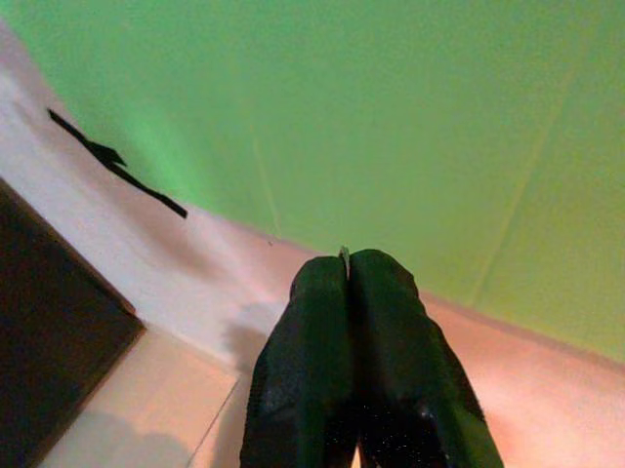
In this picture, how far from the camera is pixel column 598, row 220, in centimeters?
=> about 12.9 centimeters
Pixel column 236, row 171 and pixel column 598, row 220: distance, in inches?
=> about 6.4 inches
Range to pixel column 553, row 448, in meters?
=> about 0.294 meters
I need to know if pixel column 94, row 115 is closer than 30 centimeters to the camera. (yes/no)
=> yes
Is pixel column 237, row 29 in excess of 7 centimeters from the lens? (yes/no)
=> yes
